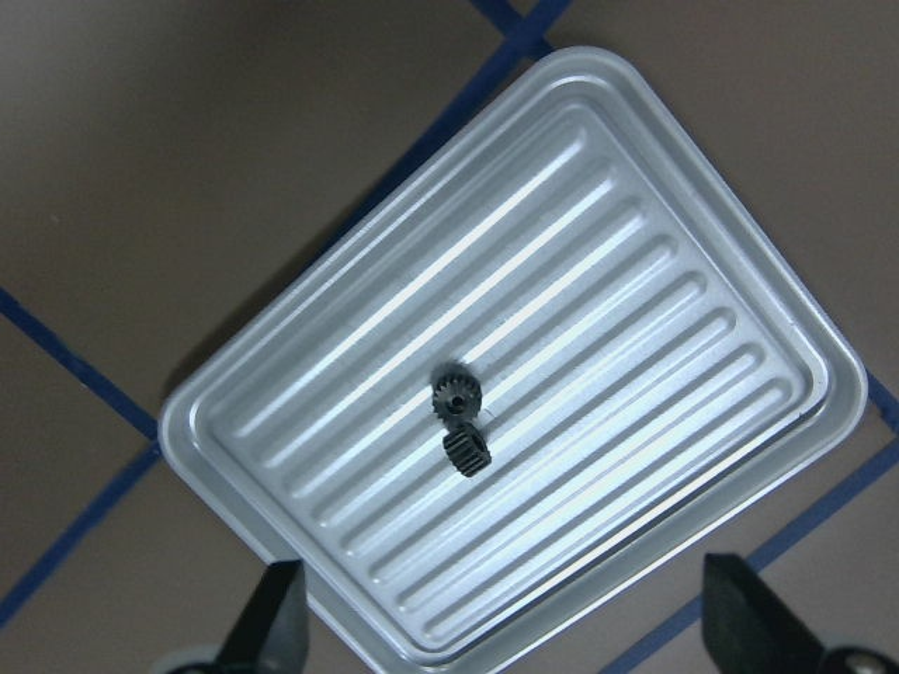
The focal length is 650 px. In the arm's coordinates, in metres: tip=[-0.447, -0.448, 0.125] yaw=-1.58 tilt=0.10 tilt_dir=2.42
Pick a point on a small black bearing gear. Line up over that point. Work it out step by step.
Small black bearing gear: at (467, 448)
Spot straight below the gripper: (499, 410)
Error right in the image ≈ -0.014 m
Error up in the image ≈ -0.011 m
Image right, in the arm's axes = (cos(yaw), sin(yaw)) = (cos(-1.58), sin(-1.58)) = (-0.009, -1.000)
Image up, in the arm's axes = (-sin(yaw), cos(yaw)) = (1.000, -0.009)
Move = error right · image right + error up · image up = -0.014 · (-0.009, -1.000) + (-0.011) · (1.000, -0.009) = (-0.011, 0.014) m
New position = tip + move = (-0.447, -0.448) + (-0.011, 0.014) = (-0.458, -0.434) m
Distance to move = √((-0.011)² + 0.014²) = 0.018 m
Lined up already (within 0.02 m)? 0.018 < 0.02, so yes
